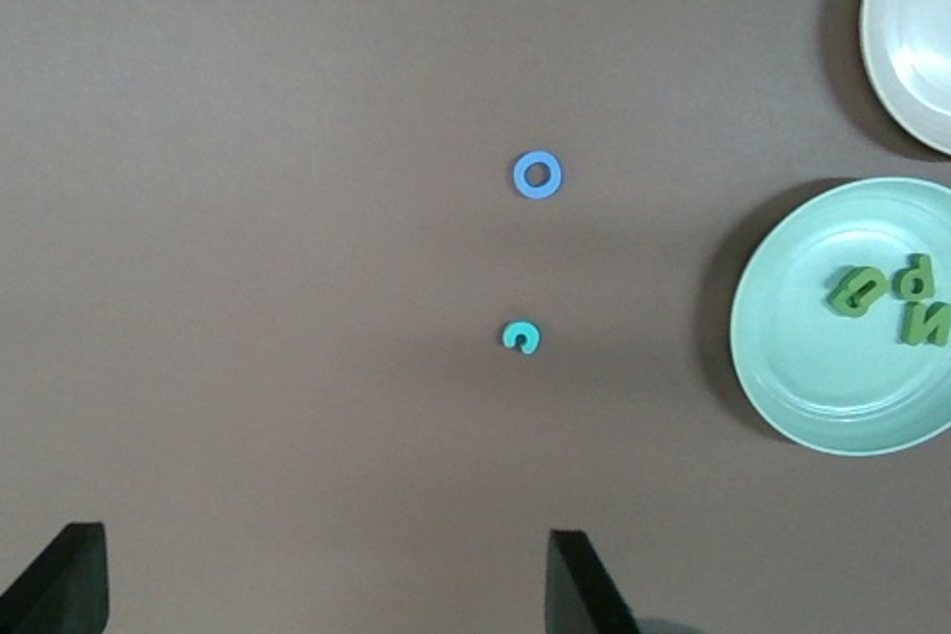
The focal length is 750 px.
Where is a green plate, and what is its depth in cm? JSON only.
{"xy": [839, 385], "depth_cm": 54.1}
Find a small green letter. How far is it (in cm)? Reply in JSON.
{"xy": [924, 323], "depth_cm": 52.5}
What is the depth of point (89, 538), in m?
0.14
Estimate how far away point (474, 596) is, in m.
0.58
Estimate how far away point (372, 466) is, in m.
0.56
